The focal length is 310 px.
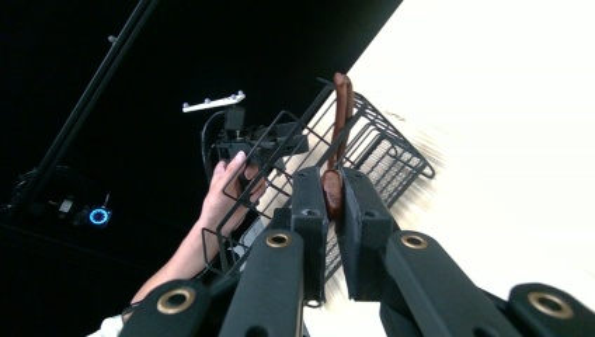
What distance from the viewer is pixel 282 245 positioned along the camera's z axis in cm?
7.0

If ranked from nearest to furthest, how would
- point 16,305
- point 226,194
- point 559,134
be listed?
point 559,134, point 226,194, point 16,305

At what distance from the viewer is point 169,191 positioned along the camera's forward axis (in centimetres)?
121.2

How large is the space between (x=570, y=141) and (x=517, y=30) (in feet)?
0.516

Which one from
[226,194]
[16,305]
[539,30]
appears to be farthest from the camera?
[16,305]

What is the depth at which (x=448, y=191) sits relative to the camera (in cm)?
29.9

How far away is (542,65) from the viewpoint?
11.39 inches

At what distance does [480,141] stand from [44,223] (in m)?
1.287

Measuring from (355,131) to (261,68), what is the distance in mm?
701

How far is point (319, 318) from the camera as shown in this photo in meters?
0.340

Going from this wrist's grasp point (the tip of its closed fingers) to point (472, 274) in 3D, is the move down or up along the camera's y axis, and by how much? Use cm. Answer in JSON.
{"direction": "down", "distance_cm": 7.8}

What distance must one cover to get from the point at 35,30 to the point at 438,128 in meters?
1.028

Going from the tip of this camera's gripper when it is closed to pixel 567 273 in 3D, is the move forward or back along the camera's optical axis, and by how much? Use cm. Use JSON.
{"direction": "forward", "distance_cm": 9.3}

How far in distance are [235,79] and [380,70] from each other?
2.236 ft

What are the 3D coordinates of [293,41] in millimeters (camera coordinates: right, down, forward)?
(-8, -439, 1044)

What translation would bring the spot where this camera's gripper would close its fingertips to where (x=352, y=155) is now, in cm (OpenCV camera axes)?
(7.2, -2.9, 32.5)

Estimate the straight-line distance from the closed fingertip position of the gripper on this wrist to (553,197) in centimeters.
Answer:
22.3

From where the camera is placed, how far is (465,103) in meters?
0.334

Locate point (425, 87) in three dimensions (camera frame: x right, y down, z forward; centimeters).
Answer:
(16.6, -10.5, 39.0)

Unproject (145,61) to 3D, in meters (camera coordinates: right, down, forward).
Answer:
(-0.468, -0.335, 0.938)

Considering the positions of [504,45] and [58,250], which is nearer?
[504,45]

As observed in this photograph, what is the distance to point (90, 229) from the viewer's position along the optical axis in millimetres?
1114

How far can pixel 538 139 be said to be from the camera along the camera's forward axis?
26.0cm

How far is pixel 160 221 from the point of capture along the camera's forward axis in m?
1.270

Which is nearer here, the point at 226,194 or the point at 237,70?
the point at 226,194

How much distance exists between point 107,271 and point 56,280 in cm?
14.7

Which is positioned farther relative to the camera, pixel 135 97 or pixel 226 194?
pixel 135 97
